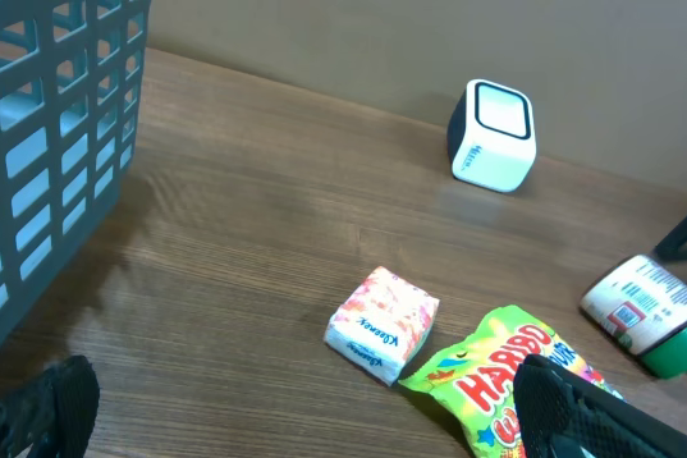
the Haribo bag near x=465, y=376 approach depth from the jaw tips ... 0.12 meters
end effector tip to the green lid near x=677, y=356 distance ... 0.36 meters
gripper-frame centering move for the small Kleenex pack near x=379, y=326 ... Right by 0.04 meters, then down by 0.10 meters
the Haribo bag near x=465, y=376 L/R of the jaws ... Right
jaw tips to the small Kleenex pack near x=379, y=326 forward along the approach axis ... 0.14 meters
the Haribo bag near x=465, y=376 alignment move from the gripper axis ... Right by 0.10 meters, then down by 0.12 meters
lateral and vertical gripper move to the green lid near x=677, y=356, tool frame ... Right by 0.28 meters, then down by 0.15 meters
